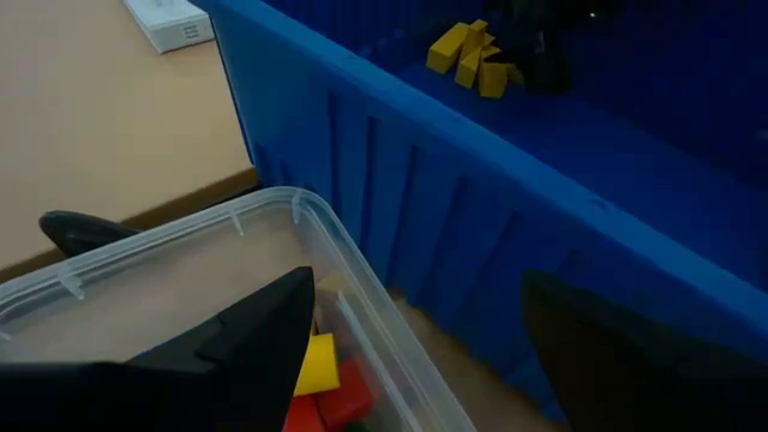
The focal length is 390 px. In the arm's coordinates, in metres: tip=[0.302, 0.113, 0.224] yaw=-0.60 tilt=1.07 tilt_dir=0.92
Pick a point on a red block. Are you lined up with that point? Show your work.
Red block: at (348, 399)
Where the gripper would land if lowered straight down: (387, 404)
Error right in the image ≈ -0.020 m
Error up in the image ≈ 0.013 m
Image right, in the arm's axes = (cos(yaw), sin(yaw)) = (cos(-0.60), sin(-0.60)) = (0.825, -0.565)
Image up, in the arm's axes = (-sin(yaw), cos(yaw)) = (0.565, 0.825)
Move = error right × image right + error up × image up = -0.020 × (0.825, -0.565) + 0.013 × (0.565, 0.825) = (-0.009, 0.022) m
Target = tip + move = (0.302, 0.113) + (-0.009, 0.022) = (0.293, 0.135) m
Distance to move = √((-0.009)² + 0.022²) = 0.024 m
Lined up (within 0.02 m)? 0.024 ≥ 0.02, so no
